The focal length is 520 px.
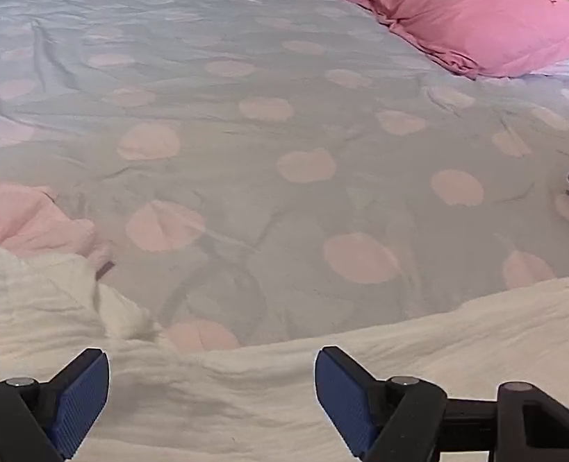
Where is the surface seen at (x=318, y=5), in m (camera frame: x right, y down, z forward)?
(0.090, -0.521, 1.124)

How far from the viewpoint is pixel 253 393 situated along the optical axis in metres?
0.295

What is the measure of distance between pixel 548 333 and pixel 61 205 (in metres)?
0.459

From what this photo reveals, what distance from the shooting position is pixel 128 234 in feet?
1.469

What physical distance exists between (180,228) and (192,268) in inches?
2.08

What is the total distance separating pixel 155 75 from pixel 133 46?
14.6 cm

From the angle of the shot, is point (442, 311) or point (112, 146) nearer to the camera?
point (442, 311)

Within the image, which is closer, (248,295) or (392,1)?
(248,295)

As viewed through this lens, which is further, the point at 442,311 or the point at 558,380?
the point at 442,311

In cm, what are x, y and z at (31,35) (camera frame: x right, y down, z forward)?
(-46.0, -37.1, 83.4)

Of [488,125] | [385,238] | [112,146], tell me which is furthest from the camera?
[488,125]

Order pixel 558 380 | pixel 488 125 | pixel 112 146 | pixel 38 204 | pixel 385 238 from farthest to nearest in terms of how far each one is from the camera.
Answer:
pixel 488 125, pixel 112 146, pixel 385 238, pixel 38 204, pixel 558 380

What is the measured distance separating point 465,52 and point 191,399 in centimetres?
85.0

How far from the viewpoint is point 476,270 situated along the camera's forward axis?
18.39 inches

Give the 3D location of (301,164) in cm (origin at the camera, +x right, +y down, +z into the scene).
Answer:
(1.9, -7.4, 57.0)

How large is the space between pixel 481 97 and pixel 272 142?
0.412 metres

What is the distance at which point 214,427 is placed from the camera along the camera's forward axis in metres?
0.266

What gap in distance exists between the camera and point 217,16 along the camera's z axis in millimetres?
971

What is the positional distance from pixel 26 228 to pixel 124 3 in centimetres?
81.5

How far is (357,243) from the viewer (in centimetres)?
47.6

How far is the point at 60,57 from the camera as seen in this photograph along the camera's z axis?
759 millimetres

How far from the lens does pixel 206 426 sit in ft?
0.860

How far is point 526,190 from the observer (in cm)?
59.1
